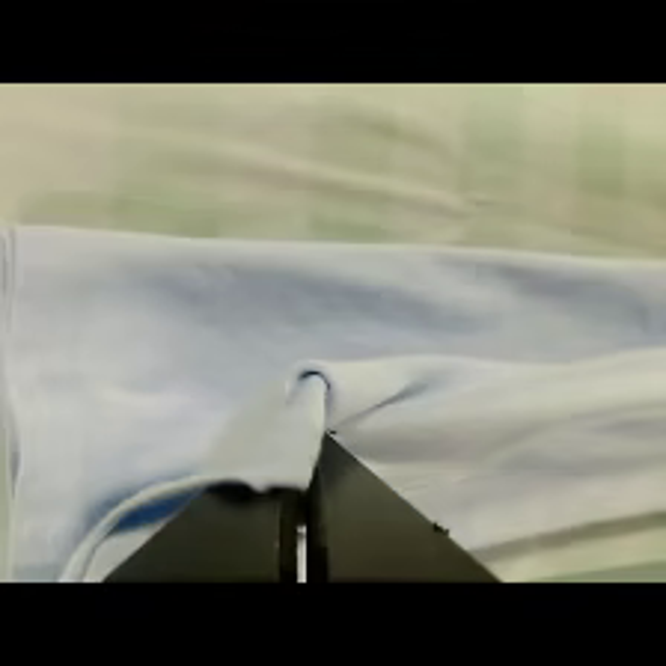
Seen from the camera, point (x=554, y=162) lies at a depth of 35.4 cm.
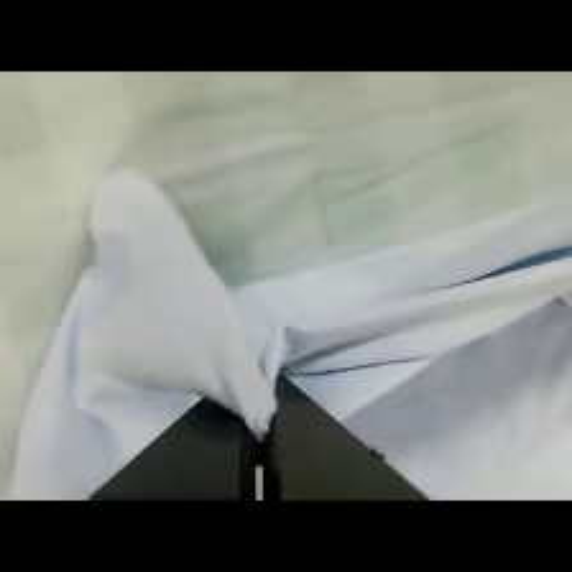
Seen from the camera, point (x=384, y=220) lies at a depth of 31.9 cm.
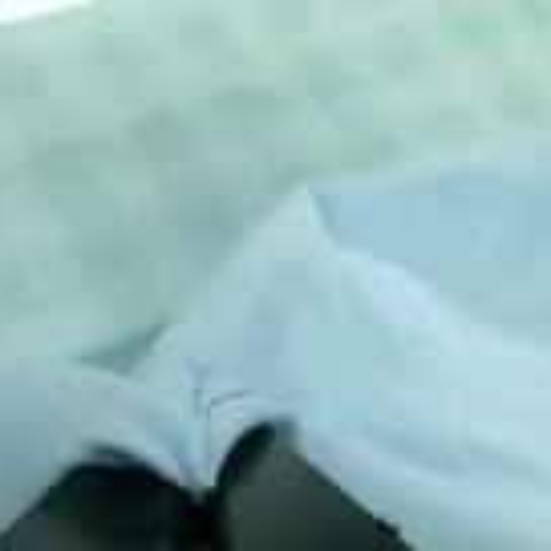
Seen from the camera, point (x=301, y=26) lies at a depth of 79.9 cm.
